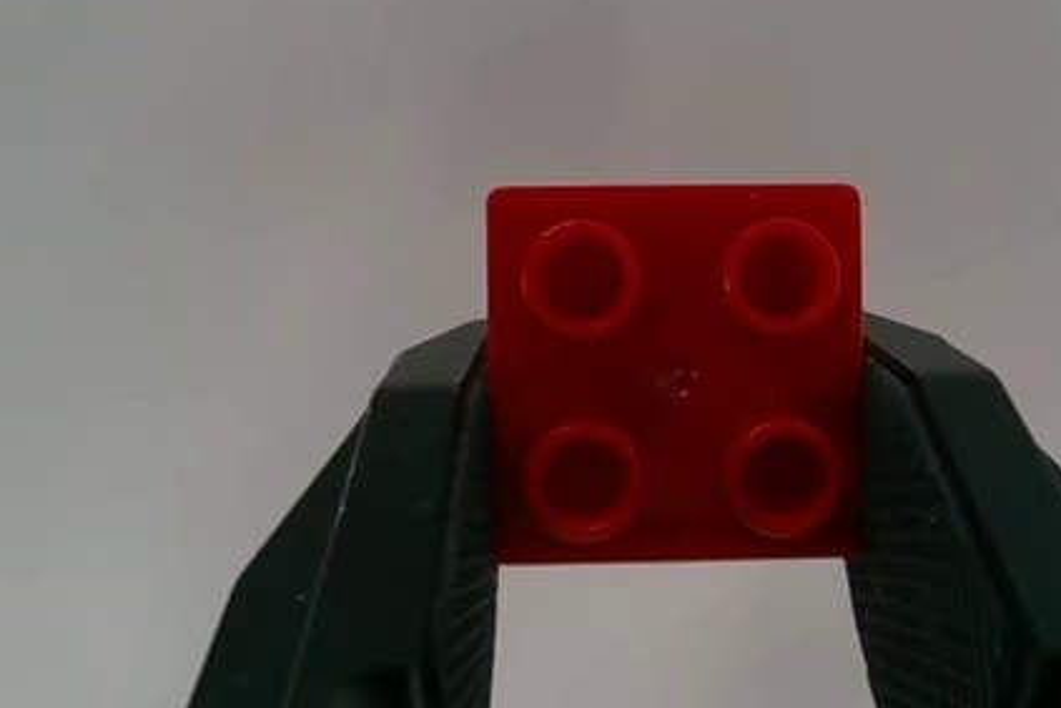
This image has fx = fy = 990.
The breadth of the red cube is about 0.031m.
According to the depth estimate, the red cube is 0.083m from the camera.
